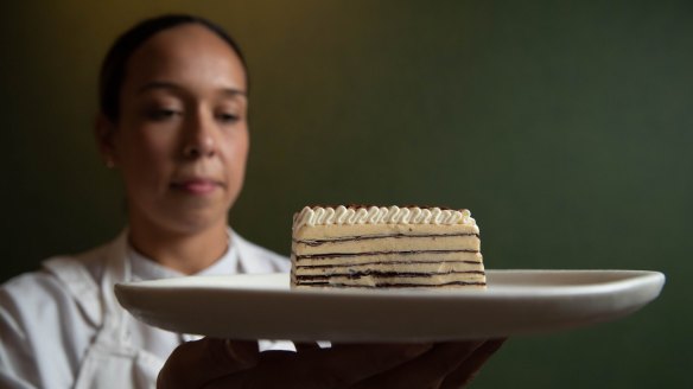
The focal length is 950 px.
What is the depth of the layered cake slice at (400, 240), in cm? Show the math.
Edge pixels: (291, 245), (481, 245)
True span ≈ 11.6 cm
Span in pixels = 481 − 291 = 190 px
Depth = focal length × true span / span in pixels = 950 × 11.6 / 190 = 58.0 cm
